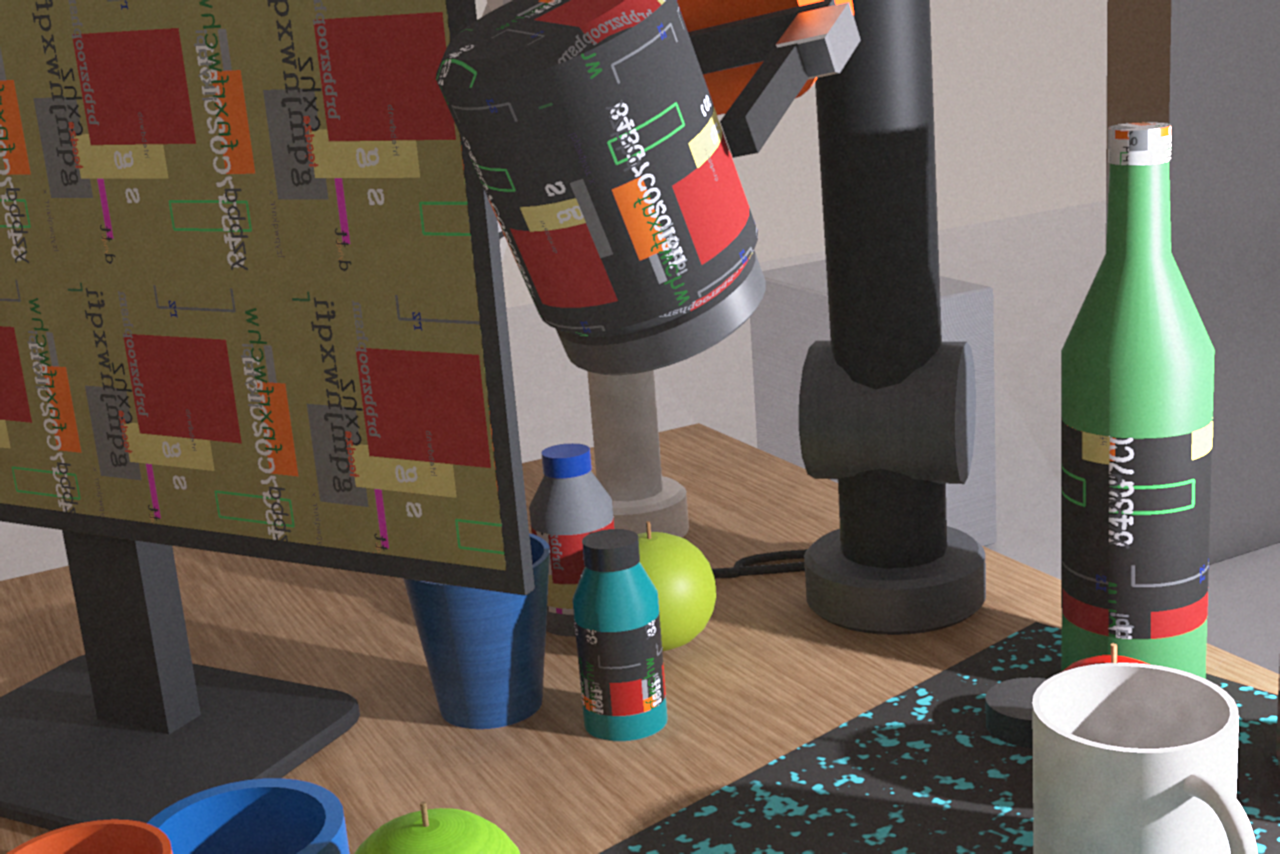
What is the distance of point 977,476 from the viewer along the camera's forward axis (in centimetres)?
305.1

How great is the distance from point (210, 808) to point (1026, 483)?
113.16 inches

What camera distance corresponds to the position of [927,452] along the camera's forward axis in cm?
94.1

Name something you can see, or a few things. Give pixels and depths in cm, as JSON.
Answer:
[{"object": "cup", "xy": [485, 647], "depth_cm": 87.0}, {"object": "bottle", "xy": [618, 640], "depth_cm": 84.9}]

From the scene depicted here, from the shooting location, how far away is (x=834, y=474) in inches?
38.47

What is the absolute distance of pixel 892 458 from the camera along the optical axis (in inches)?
37.40

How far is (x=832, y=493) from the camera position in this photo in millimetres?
1222

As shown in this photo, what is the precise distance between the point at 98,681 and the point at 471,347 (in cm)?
35.4

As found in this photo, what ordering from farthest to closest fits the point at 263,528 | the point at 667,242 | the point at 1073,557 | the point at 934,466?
the point at 934,466 > the point at 1073,557 > the point at 263,528 > the point at 667,242

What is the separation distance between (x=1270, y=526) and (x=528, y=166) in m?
2.779

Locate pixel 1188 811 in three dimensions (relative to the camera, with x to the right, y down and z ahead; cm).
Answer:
(22.1, 15.5, 65.1)

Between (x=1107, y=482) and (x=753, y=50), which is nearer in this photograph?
(x=753, y=50)

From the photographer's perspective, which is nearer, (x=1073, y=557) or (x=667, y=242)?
(x=667, y=242)

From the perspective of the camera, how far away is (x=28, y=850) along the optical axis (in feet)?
2.019

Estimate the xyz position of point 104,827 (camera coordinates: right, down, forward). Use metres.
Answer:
(-0.207, 0.155, 0.627)

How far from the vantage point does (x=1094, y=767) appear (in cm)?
65.3

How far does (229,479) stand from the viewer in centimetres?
79.9

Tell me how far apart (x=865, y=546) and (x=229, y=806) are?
0.415 meters
